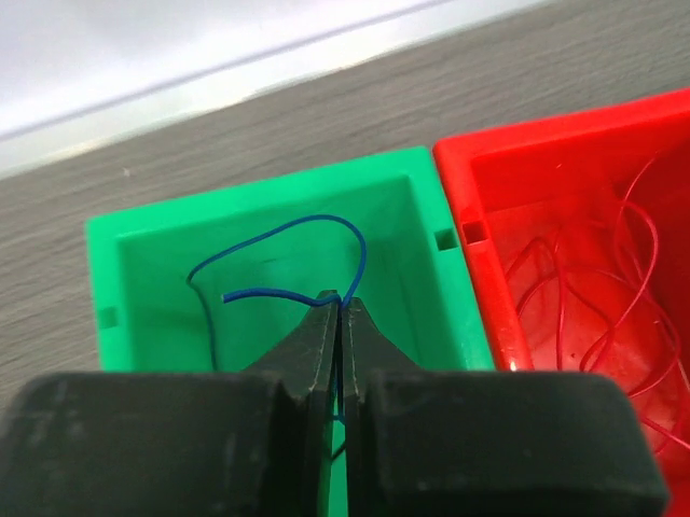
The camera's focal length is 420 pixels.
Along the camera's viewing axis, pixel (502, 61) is 24.1 cm out.
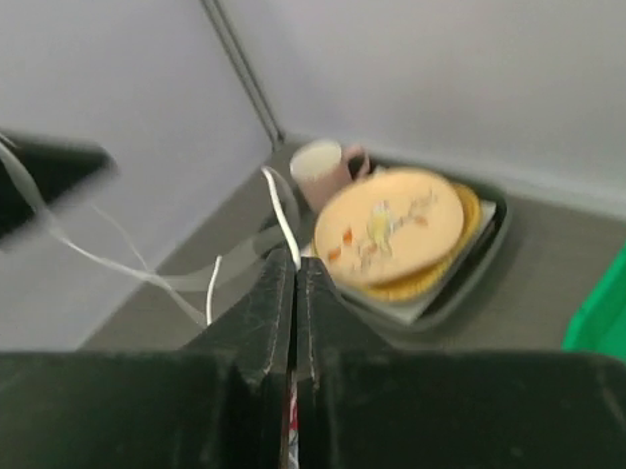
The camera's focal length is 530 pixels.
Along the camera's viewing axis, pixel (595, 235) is 66.3 cm out.
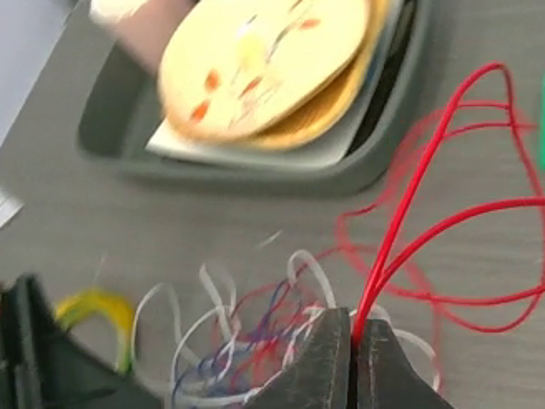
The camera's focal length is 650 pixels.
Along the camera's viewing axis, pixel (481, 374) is 43.3 cm out.
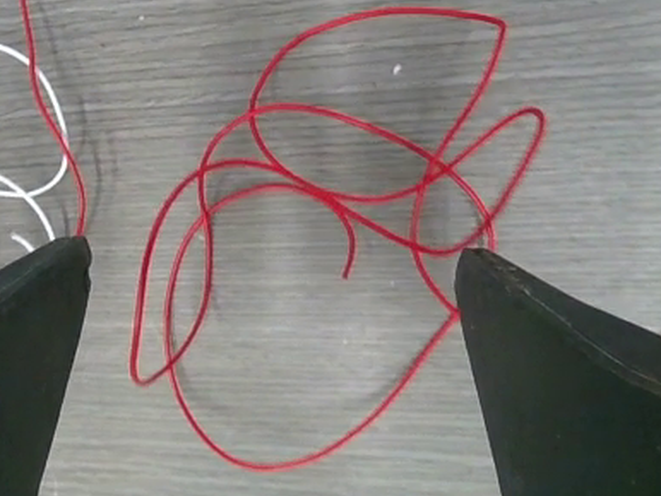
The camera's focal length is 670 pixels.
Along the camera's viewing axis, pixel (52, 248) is 13.5 cm out.
